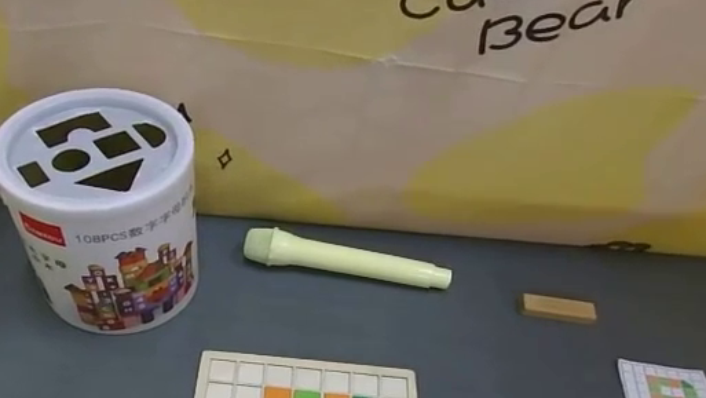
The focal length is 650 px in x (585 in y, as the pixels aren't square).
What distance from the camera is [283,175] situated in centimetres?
73.9

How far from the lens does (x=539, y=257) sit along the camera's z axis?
2.715 feet

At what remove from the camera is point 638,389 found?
2.365ft

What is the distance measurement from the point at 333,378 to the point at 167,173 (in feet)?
0.96

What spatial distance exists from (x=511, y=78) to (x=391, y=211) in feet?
0.69

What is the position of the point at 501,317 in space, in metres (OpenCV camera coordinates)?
(0.164, 0.149, 0.763)

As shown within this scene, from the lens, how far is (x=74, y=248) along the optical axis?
0.54 m

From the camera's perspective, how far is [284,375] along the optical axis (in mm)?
655

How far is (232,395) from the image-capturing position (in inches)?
24.78

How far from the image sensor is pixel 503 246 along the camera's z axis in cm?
82.3

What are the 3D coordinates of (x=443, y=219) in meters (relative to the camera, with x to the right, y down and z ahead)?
(0.101, 0.028, 0.782)

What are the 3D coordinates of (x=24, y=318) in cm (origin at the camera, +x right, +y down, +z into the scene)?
(-34.6, 13.7, 63.2)

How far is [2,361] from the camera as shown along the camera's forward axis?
592mm

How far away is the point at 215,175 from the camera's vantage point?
72.2 centimetres
